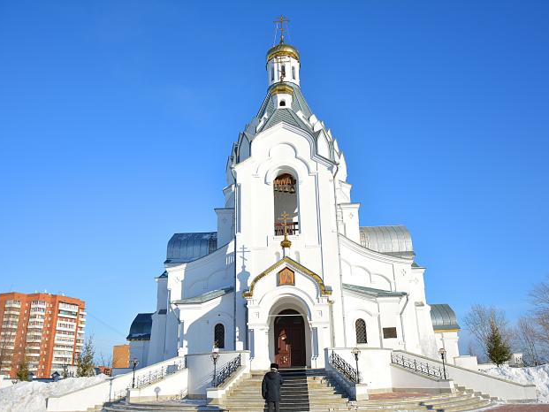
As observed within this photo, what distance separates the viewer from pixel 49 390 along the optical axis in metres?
20.2

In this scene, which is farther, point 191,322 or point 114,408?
point 191,322

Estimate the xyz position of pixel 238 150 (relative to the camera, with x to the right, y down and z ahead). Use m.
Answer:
(-1.85, -2.82, 24.53)

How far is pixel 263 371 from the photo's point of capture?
17.8 metres

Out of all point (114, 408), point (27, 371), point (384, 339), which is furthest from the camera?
point (27, 371)

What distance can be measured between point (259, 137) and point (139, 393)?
12202 mm

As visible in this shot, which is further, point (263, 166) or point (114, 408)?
point (263, 166)

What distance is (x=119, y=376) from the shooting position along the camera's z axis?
1890 centimetres

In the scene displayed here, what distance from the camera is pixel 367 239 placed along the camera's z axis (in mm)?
28418

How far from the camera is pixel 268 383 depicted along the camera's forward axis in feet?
30.5

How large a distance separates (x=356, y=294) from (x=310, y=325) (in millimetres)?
3334

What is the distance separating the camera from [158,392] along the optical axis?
1698 cm

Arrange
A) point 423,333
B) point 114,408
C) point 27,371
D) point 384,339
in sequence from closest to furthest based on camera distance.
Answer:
point 114,408 → point 384,339 → point 423,333 → point 27,371

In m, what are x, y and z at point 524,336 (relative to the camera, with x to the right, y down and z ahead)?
(21.41, 11.16, 41.02)

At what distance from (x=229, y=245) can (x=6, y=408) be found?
10.8 m

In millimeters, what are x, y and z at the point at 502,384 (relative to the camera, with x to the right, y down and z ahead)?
(7849, 6128, 16496)

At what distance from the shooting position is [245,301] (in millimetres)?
20212

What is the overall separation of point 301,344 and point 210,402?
23.2 ft

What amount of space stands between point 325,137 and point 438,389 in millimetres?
13608

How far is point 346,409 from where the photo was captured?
13.1 meters

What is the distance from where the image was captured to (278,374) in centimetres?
947

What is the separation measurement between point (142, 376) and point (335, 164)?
12.1m

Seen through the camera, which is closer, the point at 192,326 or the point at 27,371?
the point at 192,326
